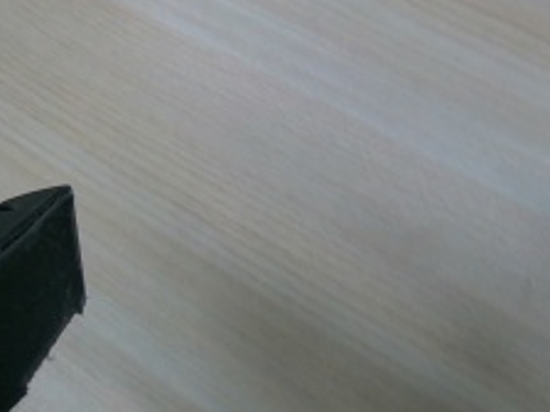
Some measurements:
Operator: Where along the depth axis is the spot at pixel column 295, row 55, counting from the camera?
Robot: ~6.1 in.
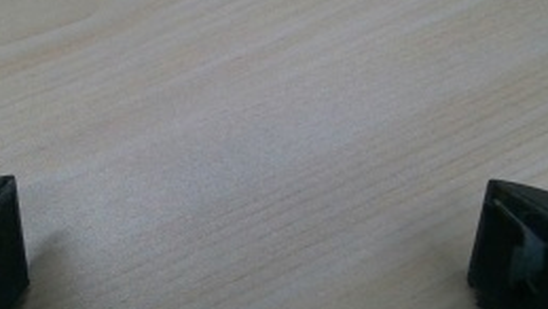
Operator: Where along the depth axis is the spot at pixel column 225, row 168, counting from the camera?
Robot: ~4.3 in.
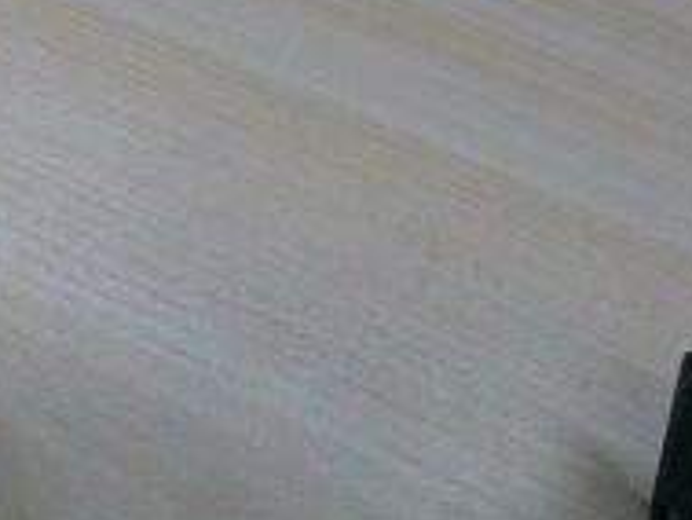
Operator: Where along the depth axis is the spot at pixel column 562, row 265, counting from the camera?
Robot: ~4.8 in.
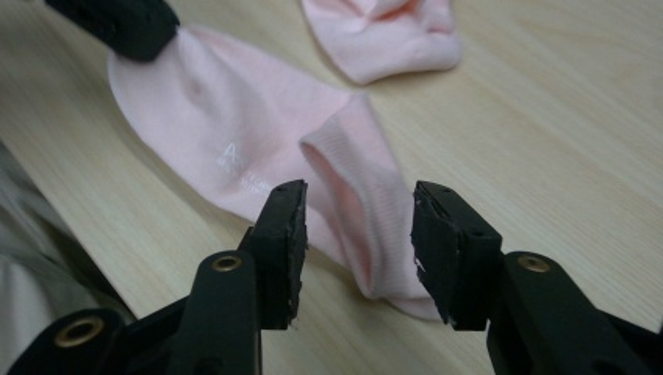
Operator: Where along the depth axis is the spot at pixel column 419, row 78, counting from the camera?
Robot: ~7.0 in.
